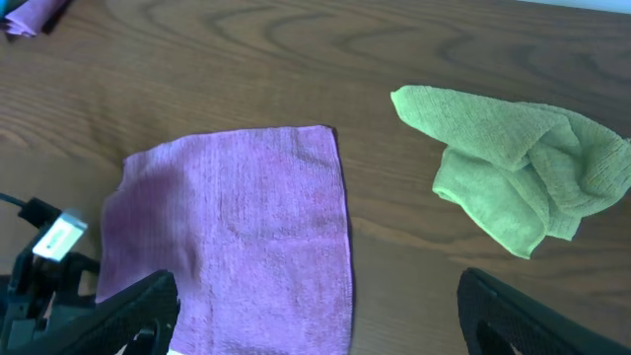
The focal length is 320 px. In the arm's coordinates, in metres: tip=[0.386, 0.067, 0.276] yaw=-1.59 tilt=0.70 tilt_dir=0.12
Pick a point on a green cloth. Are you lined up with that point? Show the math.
Green cloth: pixel (533, 174)
Going straight down, the gripper lands at: (342, 269)
Offset right in the picture ≈ 0.208 m
Offset up in the picture ≈ 0.101 m
Picture right, in the arm's axes = (cos(yaw), sin(yaw)) = (cos(-1.59), sin(-1.59)) = (-0.019, -1.000)
Picture up, in the arm's axes = (-sin(yaw), cos(yaw)) = (1.000, -0.019)
Move = offset right × picture right + offset up × picture up = 0.208 × (-0.019, -1.000) + 0.101 × (1.000, -0.019) = (0.097, -0.210) m
Goal = tip + move = (0.386, 0.067) + (0.097, -0.210) = (0.483, -0.143) m
Length of the move = √(0.097² + (-0.210)²) = 0.231 m
Lined up (within 0.02 m)? 0.231 ≥ 0.02, so no
